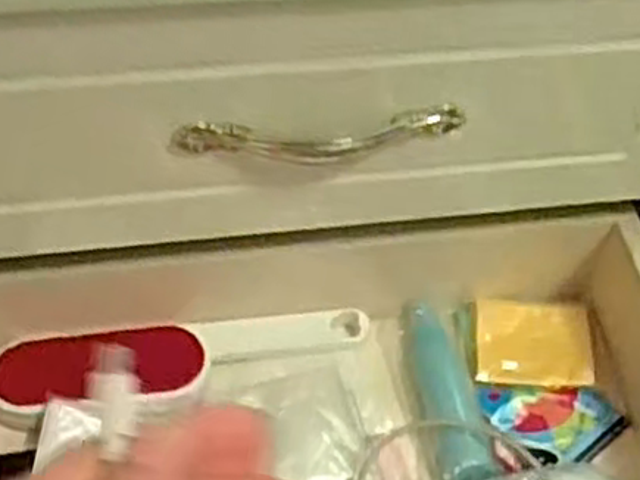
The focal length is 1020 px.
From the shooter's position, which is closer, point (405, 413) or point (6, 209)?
point (6, 209)

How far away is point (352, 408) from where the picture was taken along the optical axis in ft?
2.078

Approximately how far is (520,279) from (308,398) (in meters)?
0.161

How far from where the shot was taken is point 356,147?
536 millimetres

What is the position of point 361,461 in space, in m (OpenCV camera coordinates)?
(0.025, 0.131, 0.607)

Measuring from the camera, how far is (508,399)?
25.49 inches

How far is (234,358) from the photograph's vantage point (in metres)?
0.643

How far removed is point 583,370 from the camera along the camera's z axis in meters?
0.659

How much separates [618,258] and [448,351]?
0.403 ft

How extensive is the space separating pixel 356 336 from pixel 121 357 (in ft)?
0.501

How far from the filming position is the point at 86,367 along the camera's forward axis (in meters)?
0.605

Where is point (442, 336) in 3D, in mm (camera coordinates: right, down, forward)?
(78, 62, 655)

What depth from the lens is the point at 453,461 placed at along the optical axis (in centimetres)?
59.8

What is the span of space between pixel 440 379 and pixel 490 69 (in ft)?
0.652

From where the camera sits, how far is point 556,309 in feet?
2.218

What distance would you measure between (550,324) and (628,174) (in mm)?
131

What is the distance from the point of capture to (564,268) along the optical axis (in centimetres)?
66.2

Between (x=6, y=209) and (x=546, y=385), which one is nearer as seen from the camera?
(x=6, y=209)

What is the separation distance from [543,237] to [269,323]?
18.6 cm

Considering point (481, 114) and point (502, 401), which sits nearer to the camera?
point (481, 114)

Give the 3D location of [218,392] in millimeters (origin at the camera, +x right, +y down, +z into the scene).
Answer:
(-62, 93, 627)
